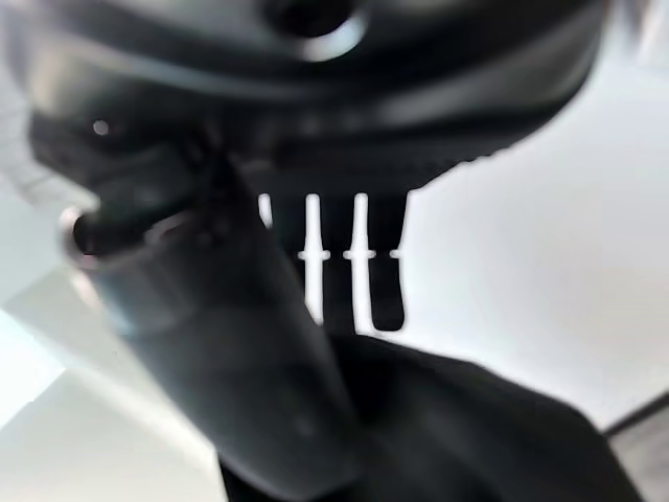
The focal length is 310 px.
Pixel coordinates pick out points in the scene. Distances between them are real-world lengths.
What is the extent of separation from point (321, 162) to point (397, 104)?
0.023 meters

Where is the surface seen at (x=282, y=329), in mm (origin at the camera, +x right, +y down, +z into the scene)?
(-12, 16, 76)

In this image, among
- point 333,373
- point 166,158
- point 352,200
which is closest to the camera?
point 166,158

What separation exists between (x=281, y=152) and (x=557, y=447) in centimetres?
10.7

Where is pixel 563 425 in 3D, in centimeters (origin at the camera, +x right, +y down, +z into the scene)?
(6.7, 4.7, 9.1)

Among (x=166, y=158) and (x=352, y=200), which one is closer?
(x=166, y=158)

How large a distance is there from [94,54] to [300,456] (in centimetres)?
9.9

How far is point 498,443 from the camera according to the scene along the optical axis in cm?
8.5

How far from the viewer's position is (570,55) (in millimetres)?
71

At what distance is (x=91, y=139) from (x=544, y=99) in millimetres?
104

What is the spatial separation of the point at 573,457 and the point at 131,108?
0.137 metres

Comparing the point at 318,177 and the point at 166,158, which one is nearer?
the point at 166,158

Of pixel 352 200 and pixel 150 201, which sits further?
pixel 352 200

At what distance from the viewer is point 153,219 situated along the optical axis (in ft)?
0.221

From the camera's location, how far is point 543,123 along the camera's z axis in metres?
0.088

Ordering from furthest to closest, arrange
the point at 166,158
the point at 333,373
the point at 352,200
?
the point at 352,200, the point at 333,373, the point at 166,158

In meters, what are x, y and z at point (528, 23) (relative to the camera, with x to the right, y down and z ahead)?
(0.040, -0.049, 0.065)

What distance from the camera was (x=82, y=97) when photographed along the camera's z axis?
6.4cm

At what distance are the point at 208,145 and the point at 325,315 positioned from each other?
0.113 meters

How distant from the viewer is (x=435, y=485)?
0.271ft

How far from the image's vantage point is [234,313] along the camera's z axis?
0.237 feet

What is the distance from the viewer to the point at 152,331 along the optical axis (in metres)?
0.069

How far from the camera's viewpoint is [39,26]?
0.188 ft
